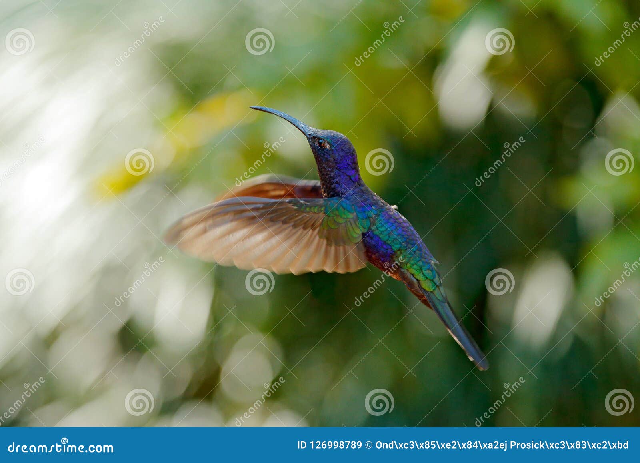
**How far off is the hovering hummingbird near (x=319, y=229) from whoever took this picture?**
37.7 cm.

